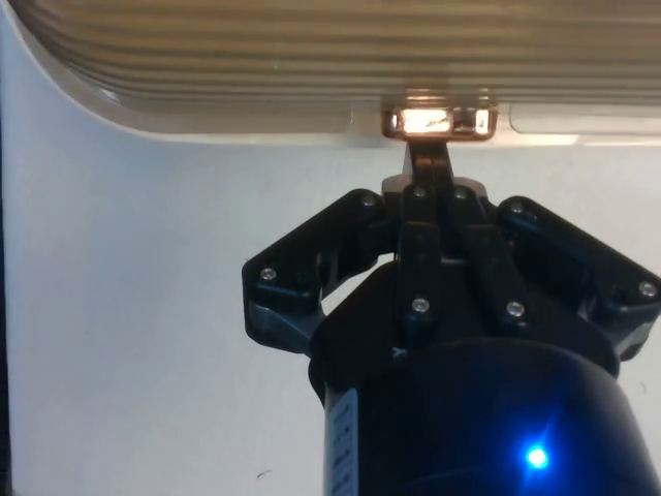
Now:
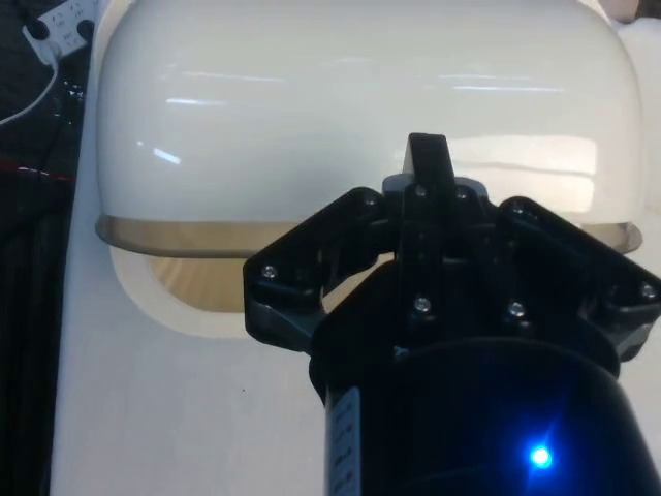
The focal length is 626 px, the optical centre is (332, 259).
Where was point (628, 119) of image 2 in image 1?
out of view
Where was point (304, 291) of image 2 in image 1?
moved
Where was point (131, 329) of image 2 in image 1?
[92, 173]
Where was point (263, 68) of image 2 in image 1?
out of view
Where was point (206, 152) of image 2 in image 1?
out of view
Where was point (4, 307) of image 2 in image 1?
out of view
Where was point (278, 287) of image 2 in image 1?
moved
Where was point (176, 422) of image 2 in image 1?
[159, 298]
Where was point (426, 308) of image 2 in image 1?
moved
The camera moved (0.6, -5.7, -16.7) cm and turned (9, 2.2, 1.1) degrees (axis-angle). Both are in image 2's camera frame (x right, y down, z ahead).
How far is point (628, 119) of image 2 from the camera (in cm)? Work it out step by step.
Match in image 1: out of view, so can't triangulate
Depth: about 34.4 cm
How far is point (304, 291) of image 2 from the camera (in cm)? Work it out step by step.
Match in image 1: it moved, so can't triangulate
Depth: about 15.5 cm
